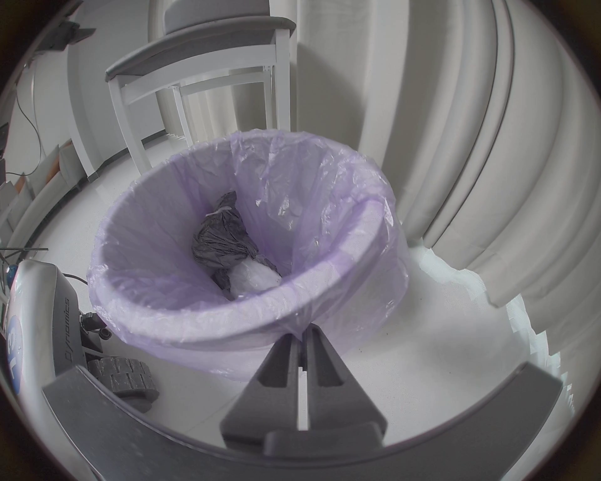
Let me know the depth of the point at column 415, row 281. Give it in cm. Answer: About 31.4 cm.
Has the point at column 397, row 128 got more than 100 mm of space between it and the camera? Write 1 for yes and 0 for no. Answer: 1
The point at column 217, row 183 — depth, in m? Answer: About 0.197 m.
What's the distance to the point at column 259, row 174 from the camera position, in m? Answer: About 0.200 m.
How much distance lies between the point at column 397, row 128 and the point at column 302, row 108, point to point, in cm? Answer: About 23.2 cm.
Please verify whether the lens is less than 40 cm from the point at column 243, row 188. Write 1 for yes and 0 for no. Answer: 1
